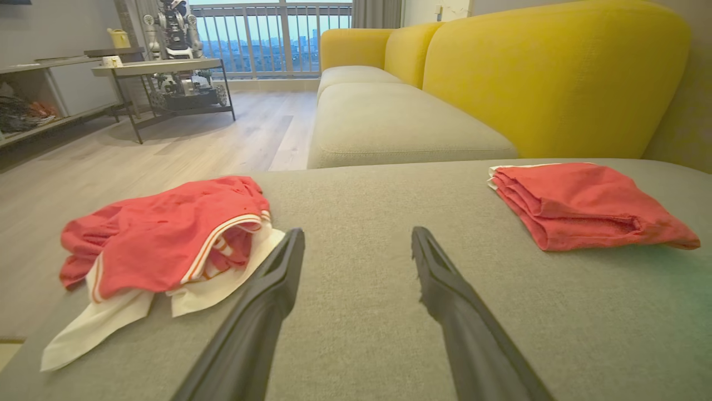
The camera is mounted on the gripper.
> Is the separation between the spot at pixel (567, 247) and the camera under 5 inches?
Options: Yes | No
No
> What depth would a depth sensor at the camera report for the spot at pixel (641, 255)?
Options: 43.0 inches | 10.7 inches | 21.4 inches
10.7 inches
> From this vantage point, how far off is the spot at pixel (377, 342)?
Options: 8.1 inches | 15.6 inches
8.1 inches
